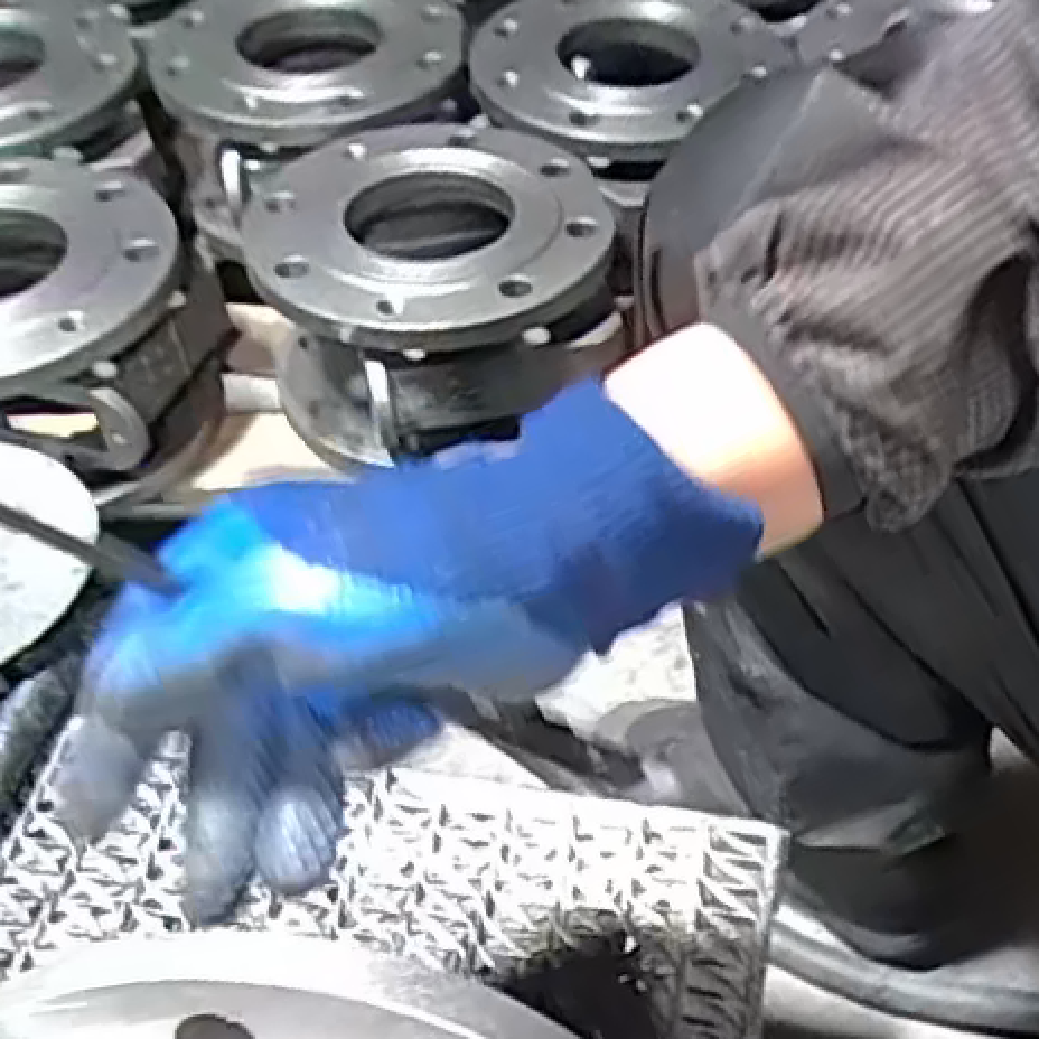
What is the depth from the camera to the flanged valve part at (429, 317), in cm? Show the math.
Opposite edges: (240, 254), (617, 254)
Actual size across the view ~ 23.5 cm
Size in pixels = 617 - 240 = 377 px
Focal length ~ 1260 px
Distance = focal length * actual size / size in pixels = 1260 * 23.5 / 377 = 78.5 cm
